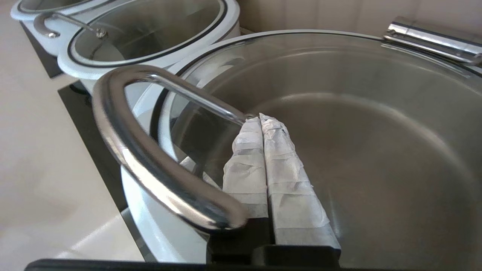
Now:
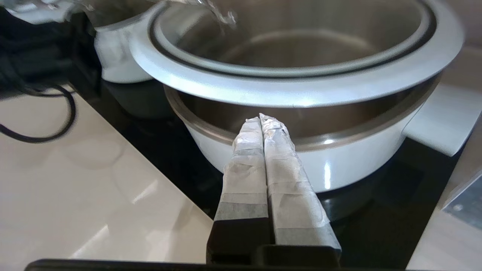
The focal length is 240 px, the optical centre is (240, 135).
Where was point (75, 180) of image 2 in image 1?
[40, 251]
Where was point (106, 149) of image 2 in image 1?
[87, 212]
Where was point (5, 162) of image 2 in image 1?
out of view
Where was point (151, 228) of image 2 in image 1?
out of view
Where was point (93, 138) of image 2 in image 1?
[76, 190]
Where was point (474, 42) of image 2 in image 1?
out of view
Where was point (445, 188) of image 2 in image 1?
out of view
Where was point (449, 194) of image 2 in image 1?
out of view
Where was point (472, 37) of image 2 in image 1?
out of view
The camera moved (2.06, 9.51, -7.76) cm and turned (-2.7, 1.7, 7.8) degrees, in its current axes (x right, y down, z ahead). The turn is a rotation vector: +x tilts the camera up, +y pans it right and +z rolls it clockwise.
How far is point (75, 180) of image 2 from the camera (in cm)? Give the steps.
Same point in image 1: (40, 251)
Lens distortion: small
With the camera's turn undone = (40, 251) rotated by (2.7, -1.7, -7.8) degrees = (50, 266)
Shift in y = 266 - 180 = 86 px
Pixels from centre = 266 - 135 = 131 px
Depth = (focal length * move down - pixels from centre * move ahead) / shift = (240 * 9.51 - 131 * (-7.76)) / 86 = (2282.4 - (-1016.56)) / 86 = 3298.96 / 86 = 38.4 cm
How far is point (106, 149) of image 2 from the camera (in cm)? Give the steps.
Same point in image 1: (87, 212)
Lens distortion: small
With the camera's turn undone = (87, 212) rotated by (2.7, -1.7, -7.8) degrees = (91, 222)
Shift in y = 222 - 149 = 73 px
Pixels from centre = 222 - 135 = 87 px
Depth = (focal length * move down - pixels from centre * move ahead) / shift = (240 * 9.51 - 87 * (-7.76)) / 73 = (2282.4 - (-675.12)) / 73 = 2957.52 / 73 = 40.5 cm
